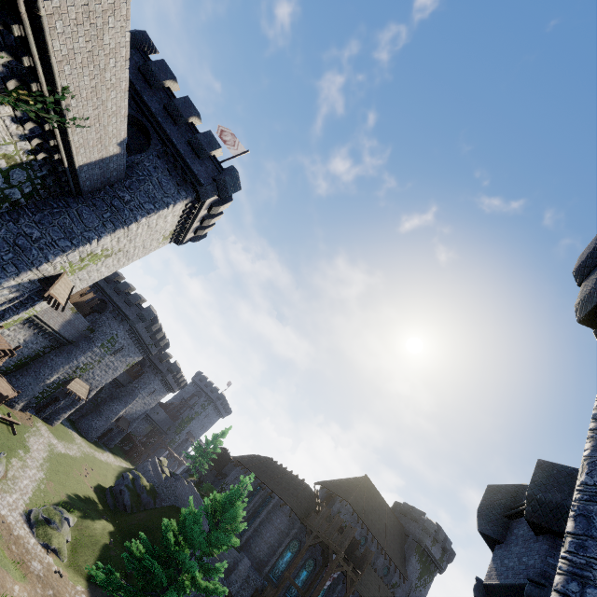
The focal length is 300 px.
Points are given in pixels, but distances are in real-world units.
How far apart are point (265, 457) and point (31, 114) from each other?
45.6m

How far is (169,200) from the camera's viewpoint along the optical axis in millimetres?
19203

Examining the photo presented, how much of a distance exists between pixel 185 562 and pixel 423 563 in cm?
4641

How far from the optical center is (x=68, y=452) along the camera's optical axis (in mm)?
36875

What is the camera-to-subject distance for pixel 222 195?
21.1 metres

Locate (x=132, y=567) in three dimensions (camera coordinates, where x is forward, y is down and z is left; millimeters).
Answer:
(13195, 11896, 7319)

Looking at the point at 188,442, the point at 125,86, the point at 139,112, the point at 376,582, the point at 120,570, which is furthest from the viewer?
the point at 188,442

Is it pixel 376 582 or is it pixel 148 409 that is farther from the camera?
pixel 148 409

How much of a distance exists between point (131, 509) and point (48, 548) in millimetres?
17006

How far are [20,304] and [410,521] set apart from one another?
56717 millimetres

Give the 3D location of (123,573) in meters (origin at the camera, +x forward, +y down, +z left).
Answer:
(24.09, 22.17, 14.12)

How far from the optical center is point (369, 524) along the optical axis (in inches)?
1570

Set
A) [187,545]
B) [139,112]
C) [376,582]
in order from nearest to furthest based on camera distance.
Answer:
1. [187,545]
2. [139,112]
3. [376,582]

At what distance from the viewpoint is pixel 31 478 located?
25.4 meters

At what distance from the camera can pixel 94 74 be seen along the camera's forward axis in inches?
411

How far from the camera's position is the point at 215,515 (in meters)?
16.3

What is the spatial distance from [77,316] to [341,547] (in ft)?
113

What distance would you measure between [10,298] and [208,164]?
14.1 metres

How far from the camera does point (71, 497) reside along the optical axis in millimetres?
28609

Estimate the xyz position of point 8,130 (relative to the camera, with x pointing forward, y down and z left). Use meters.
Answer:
(10.98, -6.19, 10.65)

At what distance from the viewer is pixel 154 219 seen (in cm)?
1958

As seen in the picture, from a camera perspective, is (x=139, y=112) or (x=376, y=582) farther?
(x=376, y=582)
